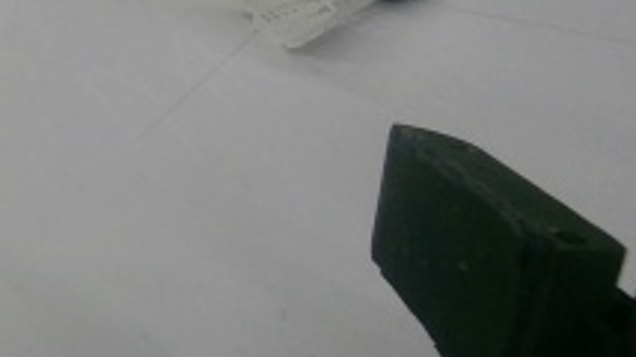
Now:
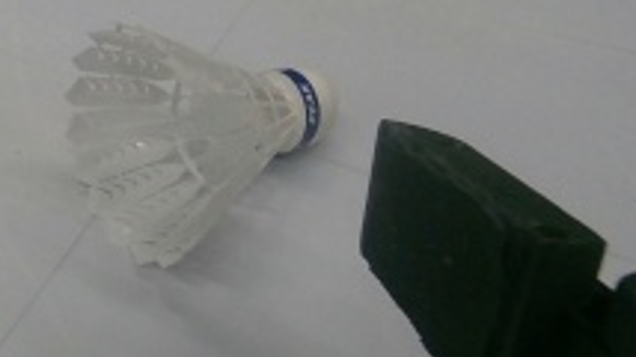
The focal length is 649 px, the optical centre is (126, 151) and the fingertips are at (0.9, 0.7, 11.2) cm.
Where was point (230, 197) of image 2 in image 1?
[353, 20]
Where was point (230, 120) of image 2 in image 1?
out of view
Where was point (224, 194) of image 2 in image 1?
[348, 17]
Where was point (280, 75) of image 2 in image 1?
out of view
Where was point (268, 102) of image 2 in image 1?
out of view
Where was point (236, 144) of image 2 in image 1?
out of view
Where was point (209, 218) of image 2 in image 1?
[338, 31]
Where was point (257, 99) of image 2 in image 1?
out of view
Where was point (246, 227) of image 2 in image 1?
[368, 36]
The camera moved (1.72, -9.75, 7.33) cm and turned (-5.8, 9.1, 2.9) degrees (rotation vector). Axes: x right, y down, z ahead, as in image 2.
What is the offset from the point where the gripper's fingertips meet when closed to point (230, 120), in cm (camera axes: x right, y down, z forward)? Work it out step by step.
Match in image 1: out of view, so can't triangulate
Depth: about 16.6 cm
Right of the camera = (x - centre x) * depth / focal length = (230 - 126) * 16.6 / 649 = 2.7 cm
Down from the camera = (y - centre y) * depth / focal length = (120 - 151) * 16.6 / 649 = -0.8 cm
Offset = (right, down, depth) - fingertips = (2.7, -0.8, 16.6) - (0.9, 0.7, 11.2) = (1.8, -1.5, 5.4) cm
Would closing now pinch that exact spot? no
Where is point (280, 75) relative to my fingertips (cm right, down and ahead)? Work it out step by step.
Match in image 1: out of view, so can't triangulate
Depth: about 19.2 cm
Right of the camera = (x - centre x) * depth / focal length = (280 - 126) * 19.2 / 649 = 4.6 cm
Down from the camera = (y - centre y) * depth / focal length = (75 - 151) * 19.2 / 649 = -2.2 cm
Offset = (right, down, depth) - fingertips = (4.6, -2.2, 19.2) - (0.9, 0.7, 11.2) = (3.7, -2.9, 8.0) cm
Would closing now pinch that exact spot? no
